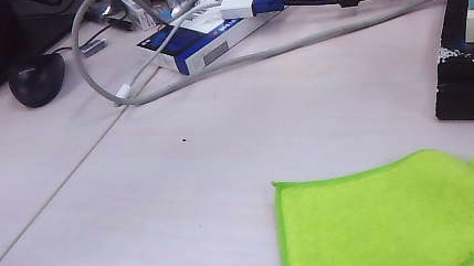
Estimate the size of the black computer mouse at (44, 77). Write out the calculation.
True span ≈ 7.0 cm
Opposite edges: (14, 95), (64, 66)
Apparent span = sqrt((64 - 14)^2 + (95 - 66)^2) = 58 px
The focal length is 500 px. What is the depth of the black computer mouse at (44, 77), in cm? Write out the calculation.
Depth = focal length * true span / apparent span = 500 * 7.0 / 58 = 60.3 cm
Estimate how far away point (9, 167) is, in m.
0.520
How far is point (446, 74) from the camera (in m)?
0.395
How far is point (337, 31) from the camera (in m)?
0.559
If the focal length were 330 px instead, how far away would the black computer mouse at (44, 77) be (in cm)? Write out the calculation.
Depth = focal length * true span / apparent span = 330 * 7.0 / 58 = 39.8 cm
